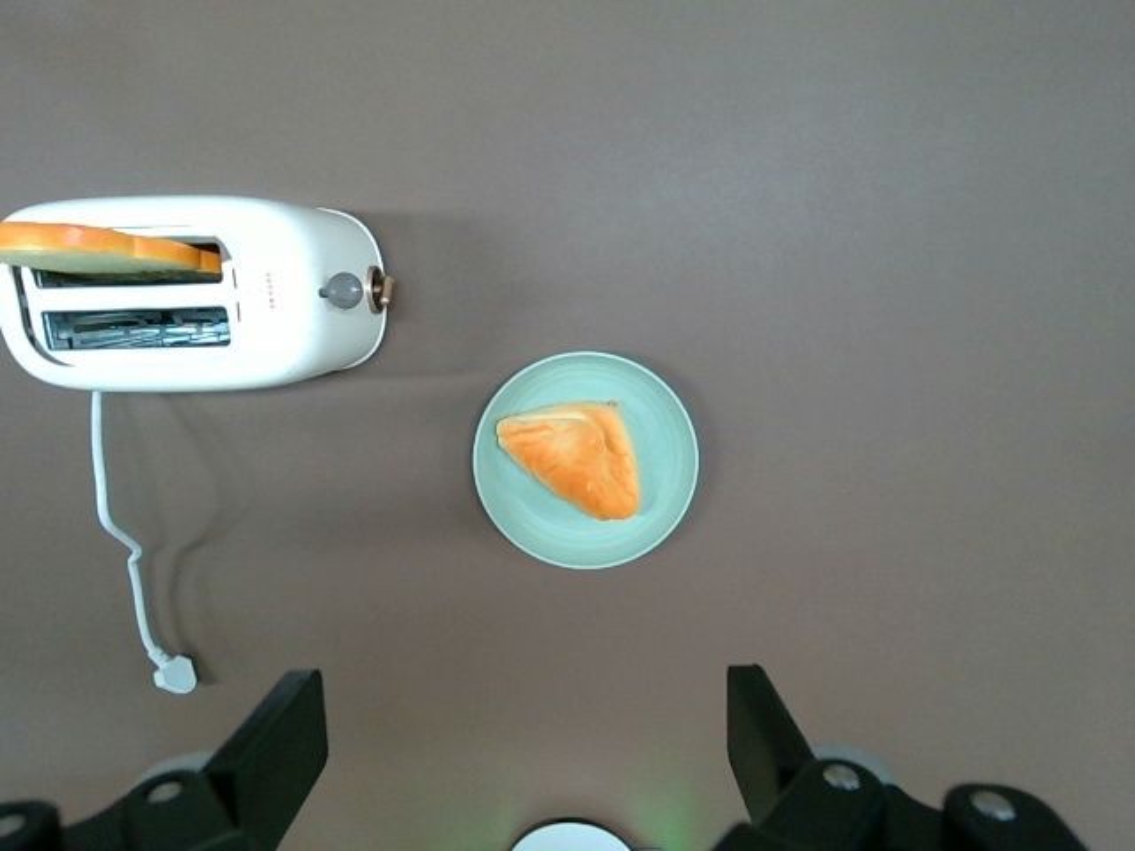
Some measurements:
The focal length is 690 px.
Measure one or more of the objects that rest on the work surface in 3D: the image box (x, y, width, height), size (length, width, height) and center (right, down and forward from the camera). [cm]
light green plate: [474, 351, 225, 218], [19.5, 19.0, 1.7], [1.6, 3.3, 61.6] cm

